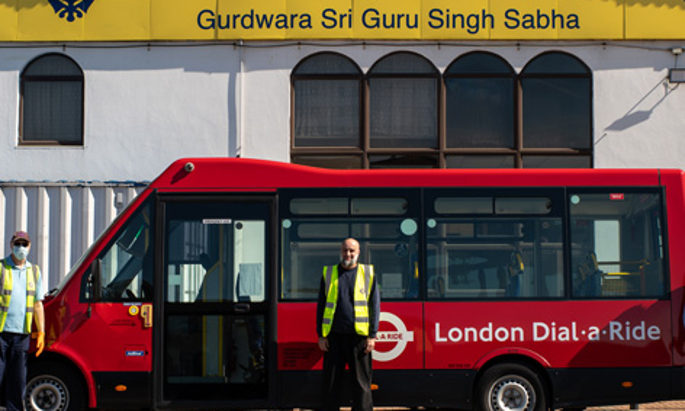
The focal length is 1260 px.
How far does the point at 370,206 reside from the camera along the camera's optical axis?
12.3 meters

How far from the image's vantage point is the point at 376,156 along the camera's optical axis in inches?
736

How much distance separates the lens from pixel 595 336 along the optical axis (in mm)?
12053

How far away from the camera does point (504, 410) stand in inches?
473

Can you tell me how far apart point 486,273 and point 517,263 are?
32 cm

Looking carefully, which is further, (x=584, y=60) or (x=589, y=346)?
(x=584, y=60)

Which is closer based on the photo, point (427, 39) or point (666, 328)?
point (666, 328)

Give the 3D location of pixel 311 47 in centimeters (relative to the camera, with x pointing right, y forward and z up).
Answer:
(-46, 1865, 234)

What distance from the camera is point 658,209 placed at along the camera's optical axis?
12318 mm

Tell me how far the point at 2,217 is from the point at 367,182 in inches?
185

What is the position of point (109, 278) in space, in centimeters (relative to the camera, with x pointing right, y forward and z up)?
(-224, 1212, -70)

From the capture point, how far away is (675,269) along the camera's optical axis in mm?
12199

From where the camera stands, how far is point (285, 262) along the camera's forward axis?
12.2 m

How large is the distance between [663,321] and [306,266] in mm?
3503

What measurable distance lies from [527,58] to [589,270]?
698cm

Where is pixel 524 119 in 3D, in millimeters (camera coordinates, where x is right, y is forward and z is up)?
(2704, 18616, 1271)

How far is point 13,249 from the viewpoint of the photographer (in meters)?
12.0

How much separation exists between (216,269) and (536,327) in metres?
3.13

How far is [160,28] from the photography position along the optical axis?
1869 cm

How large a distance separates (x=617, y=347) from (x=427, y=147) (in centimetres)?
714
